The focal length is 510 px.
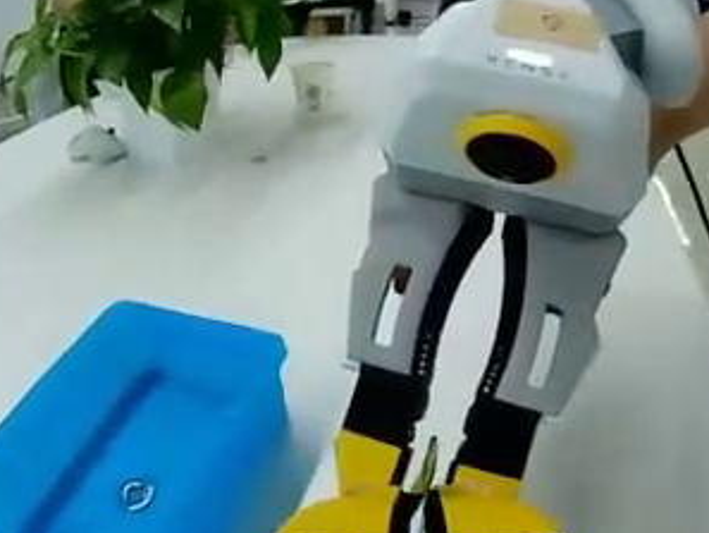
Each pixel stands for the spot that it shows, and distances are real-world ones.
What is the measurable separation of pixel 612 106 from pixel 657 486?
211mm

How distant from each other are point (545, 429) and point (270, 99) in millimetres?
791

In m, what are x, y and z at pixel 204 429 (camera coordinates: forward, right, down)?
(0.266, -0.086, 0.091)

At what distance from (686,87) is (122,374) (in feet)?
1.03

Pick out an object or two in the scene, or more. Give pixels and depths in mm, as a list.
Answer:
- potted plant (156, 8): 432 mm

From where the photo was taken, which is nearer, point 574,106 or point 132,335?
point 574,106

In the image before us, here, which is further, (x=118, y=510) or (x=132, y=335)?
(x=132, y=335)

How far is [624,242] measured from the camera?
0.14 metres

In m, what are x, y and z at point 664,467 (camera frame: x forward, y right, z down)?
(0.216, 0.162, 0.109)

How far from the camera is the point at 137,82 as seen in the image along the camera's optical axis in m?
0.48

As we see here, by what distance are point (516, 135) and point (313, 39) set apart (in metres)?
1.66

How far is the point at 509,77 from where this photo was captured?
9.9 centimetres

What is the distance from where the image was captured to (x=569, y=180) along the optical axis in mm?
117

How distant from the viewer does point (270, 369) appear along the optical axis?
239mm

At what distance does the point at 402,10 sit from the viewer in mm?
5825

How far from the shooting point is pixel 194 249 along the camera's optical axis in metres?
0.44

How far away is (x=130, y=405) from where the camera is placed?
11.03 inches

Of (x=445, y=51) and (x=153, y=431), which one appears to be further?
(x=153, y=431)
